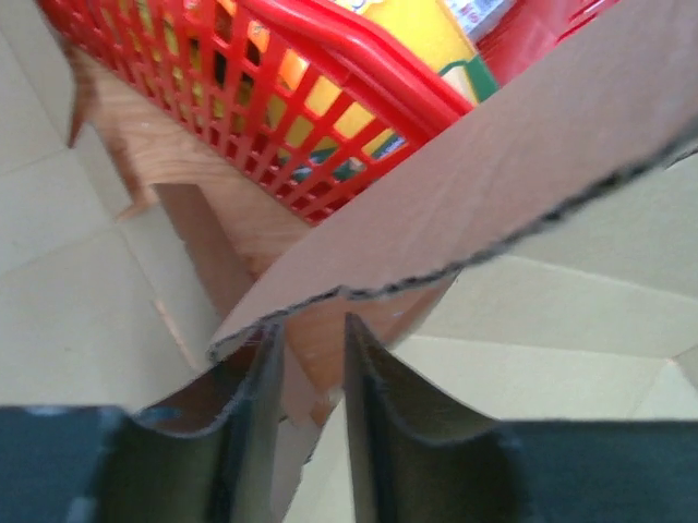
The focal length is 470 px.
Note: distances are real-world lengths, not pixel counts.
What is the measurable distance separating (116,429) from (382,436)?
0.156 feet

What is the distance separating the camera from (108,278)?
0.316m

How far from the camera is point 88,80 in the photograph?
332 millimetres

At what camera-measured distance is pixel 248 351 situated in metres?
0.106

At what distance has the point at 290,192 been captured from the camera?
1.058 ft

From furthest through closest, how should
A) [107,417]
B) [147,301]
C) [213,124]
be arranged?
1. [147,301]
2. [213,124]
3. [107,417]

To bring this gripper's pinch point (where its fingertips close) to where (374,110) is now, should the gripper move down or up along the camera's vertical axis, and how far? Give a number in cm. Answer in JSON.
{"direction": "up", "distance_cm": 6.7}

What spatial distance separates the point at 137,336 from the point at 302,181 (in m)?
0.158

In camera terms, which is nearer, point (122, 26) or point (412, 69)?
point (412, 69)

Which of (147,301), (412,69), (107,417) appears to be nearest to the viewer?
(107,417)

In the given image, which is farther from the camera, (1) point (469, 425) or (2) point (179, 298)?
(2) point (179, 298)

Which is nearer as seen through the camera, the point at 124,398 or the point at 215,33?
the point at 215,33

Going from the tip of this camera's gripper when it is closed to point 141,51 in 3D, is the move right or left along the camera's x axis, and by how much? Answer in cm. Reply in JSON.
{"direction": "left", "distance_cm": 10.8}

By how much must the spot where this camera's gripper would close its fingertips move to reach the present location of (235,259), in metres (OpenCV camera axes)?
(-0.070, -0.020, 0.183)

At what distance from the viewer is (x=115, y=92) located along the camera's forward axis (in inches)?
13.29

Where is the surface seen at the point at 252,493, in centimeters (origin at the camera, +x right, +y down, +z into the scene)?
(-1.7, 4.2, 8.3)

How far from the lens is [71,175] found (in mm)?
316

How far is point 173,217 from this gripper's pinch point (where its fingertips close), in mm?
171

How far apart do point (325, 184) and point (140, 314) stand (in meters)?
0.162

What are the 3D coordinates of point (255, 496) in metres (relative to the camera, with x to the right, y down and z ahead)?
(-0.018, 0.045, 0.088)

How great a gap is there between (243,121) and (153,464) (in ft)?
0.833

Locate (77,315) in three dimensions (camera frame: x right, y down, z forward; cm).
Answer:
(-18.4, 3.7, 30.6)

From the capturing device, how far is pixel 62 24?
1.007 ft

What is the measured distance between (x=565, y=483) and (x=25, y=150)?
1.231 ft

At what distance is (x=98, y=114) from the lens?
0.331 metres

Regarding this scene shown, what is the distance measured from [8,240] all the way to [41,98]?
3.95 inches

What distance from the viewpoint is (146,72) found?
0.921 ft
